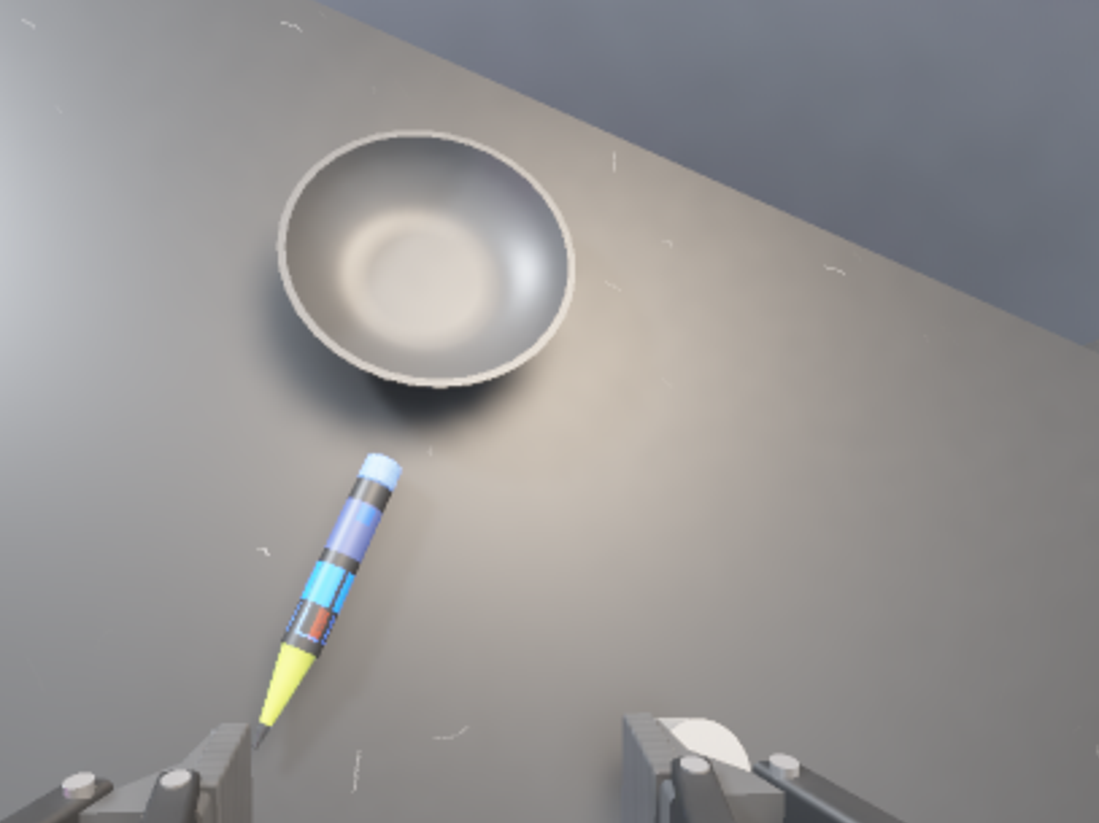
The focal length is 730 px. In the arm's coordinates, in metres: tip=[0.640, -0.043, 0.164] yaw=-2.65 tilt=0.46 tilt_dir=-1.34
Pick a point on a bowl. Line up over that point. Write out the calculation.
Bowl: at (425, 257)
Going straight down, the gripper lands at: (395, 745)
Offset right in the image ≈ 0.009 m
Offset up in the image ≈ 0.191 m
Image right, in the arm's axes = (cos(yaw), sin(yaw)) = (cos(-2.65), sin(-2.65)) = (-0.882, -0.472)
Image up, in the arm's axes = (-sin(yaw), cos(yaw)) = (0.472, -0.882)
Move = offset right * image right + offset up * image up = 0.009 * (-0.882, -0.472) + 0.191 * (0.472, -0.882) = (0.082, -0.173) m
Goal = tip + move = (0.640, -0.043) + (0.082, -0.173) = (0.722, -0.216) m
Length of the move = sqrt(0.082^2 + (-0.173)^2) = 0.191 m
Lined up before moving (within 0.02 m)? 0.191 >= 0.02, so no
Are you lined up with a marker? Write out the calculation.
Marker: at (330, 584)
Going straight down, the gripper lands at: (395, 745)
Offset right in the image ≈ -0.024 m
Offset up in the image ≈ 0.051 m
Image right, in the arm's axes = (cos(yaw), sin(yaw)) = (cos(-2.65), sin(-2.65)) = (-0.882, -0.472)
Image up, in the arm's axes = (-sin(yaw), cos(yaw)) = (0.472, -0.882)
Move = offset right * image right + offset up * image up = -0.024 * (-0.882, -0.472) + 0.051 * (0.472, -0.882) = (0.045, -0.034) m
Goal = tip + move = (0.640, -0.043) + (0.045, -0.034) = (0.685, -0.077) m
Length of the move = sqrt(0.045^2 + (-0.034)^2) = 0.056 m
Lined up (within 0.02 m)? 0.056 >= 0.02, so no
